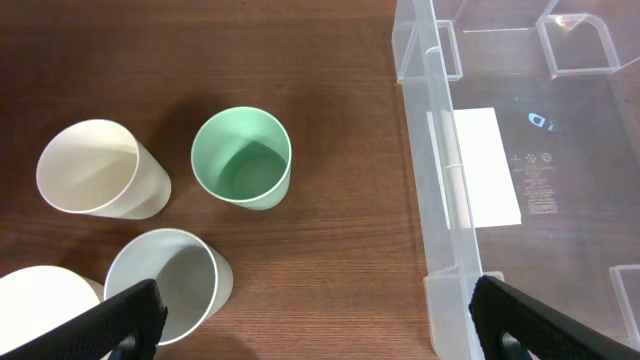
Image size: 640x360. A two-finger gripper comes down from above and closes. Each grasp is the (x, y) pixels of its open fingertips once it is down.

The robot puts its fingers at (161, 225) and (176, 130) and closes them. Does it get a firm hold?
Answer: No

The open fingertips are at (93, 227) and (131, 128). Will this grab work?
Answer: Yes

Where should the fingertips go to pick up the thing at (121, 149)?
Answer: [[80, 223], [141, 132]]

